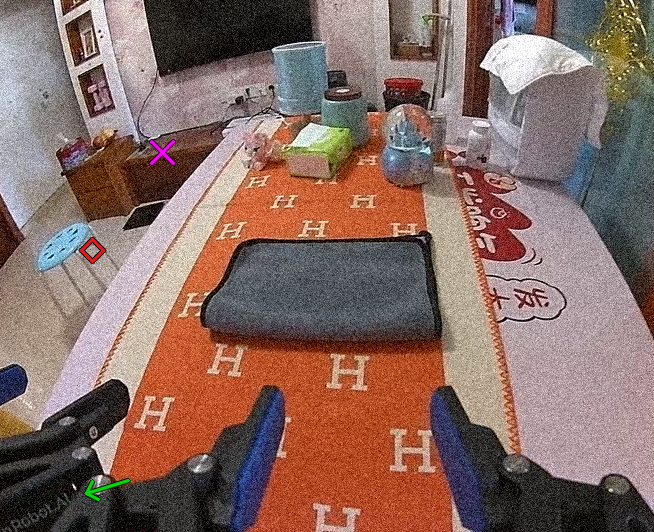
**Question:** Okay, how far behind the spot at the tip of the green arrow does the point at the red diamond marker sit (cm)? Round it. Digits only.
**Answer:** 199

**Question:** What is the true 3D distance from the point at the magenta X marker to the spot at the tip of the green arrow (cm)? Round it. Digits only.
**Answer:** 249

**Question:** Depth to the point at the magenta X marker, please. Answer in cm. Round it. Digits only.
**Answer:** 216

